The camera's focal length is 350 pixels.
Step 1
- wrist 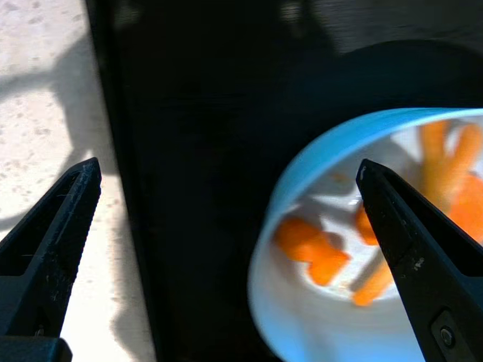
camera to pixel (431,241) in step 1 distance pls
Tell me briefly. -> The camera is 9.3 cm from pixel (431,241) in step 1.
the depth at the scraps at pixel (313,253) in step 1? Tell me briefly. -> Its depth is about 16.9 cm.
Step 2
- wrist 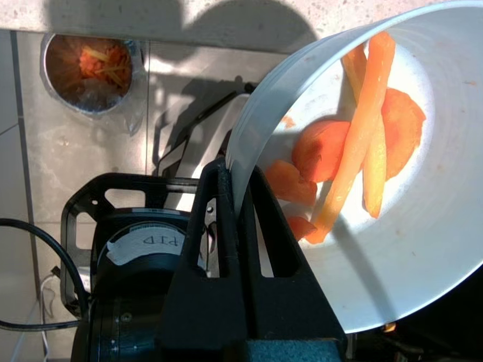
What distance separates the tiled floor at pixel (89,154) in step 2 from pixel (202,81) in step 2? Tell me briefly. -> My estimate is 41.8 cm.
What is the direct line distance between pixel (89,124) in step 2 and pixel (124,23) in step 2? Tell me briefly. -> They're about 86.6 cm apart.
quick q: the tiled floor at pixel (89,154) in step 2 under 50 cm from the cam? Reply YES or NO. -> NO
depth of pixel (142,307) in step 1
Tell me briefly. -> 20.6 cm.
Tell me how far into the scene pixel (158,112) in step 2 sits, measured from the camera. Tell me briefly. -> Estimated at 107.8 cm.
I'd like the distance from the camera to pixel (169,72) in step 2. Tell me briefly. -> Its depth is about 104.6 cm.
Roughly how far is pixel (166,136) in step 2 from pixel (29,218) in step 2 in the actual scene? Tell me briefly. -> Somewhere around 50.1 cm.
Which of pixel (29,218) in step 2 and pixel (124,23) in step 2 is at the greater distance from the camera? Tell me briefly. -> pixel (29,218) in step 2
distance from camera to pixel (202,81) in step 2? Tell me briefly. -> Maybe 108.0 cm.
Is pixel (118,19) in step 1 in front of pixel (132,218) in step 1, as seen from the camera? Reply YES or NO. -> YES
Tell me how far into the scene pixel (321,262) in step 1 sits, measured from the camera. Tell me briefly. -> Looks like 17.2 cm.
